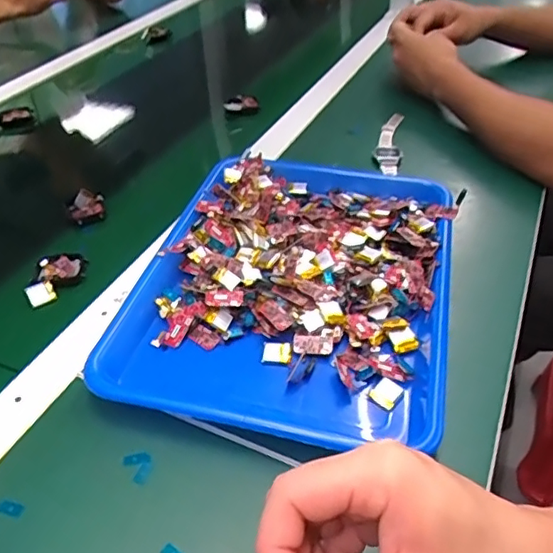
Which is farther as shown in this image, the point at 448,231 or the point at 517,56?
the point at 517,56

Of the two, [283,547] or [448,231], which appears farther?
[448,231]

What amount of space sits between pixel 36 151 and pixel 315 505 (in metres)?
1.281

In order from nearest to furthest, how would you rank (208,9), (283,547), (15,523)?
(283,547) < (15,523) < (208,9)

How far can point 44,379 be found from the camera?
42.0 cm

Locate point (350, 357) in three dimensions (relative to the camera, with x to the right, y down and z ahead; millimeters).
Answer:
(56, 62, 429)

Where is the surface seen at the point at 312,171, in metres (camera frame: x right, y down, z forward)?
(0.038, -0.110, 0.588)

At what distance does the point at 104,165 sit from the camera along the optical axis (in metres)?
1.357

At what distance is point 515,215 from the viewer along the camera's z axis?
619 millimetres

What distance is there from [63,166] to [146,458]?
108.7cm

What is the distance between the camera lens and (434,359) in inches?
16.63

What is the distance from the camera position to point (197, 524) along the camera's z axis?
0.342 metres

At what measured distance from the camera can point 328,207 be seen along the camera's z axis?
54.3 centimetres

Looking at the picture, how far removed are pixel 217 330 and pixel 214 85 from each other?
1053 mm

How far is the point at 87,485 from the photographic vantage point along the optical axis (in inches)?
14.11

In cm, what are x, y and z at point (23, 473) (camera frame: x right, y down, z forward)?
(-16.3, 12.7, 36.2)

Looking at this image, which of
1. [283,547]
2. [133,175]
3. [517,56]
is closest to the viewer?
[283,547]

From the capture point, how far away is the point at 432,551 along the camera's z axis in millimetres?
210

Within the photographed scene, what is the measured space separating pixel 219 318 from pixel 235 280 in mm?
35

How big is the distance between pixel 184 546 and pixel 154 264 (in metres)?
0.230

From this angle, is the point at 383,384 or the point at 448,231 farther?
the point at 448,231

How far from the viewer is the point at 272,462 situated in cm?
37.3

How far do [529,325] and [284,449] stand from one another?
20.39 inches
